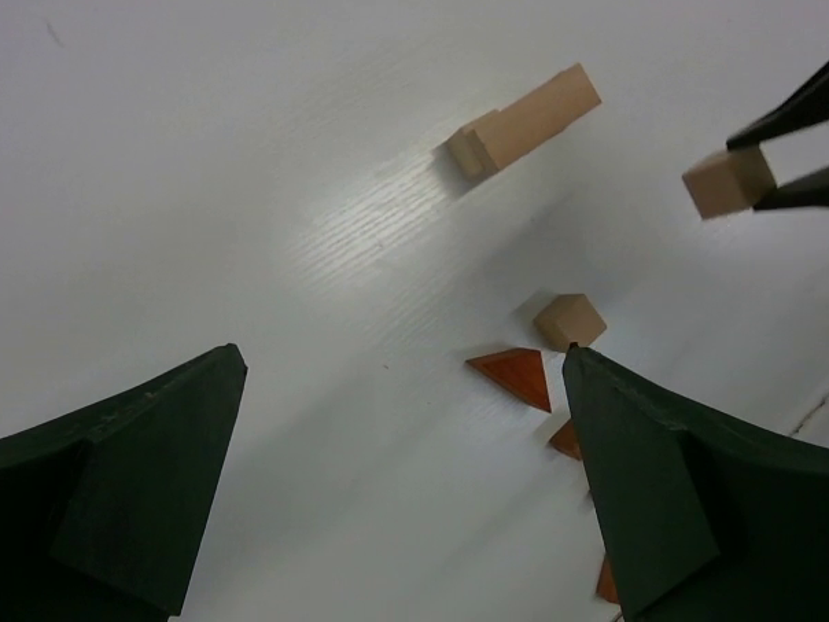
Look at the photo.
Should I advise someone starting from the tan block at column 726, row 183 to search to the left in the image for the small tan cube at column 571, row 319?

yes

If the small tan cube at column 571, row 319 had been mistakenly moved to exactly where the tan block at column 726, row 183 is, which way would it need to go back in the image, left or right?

left

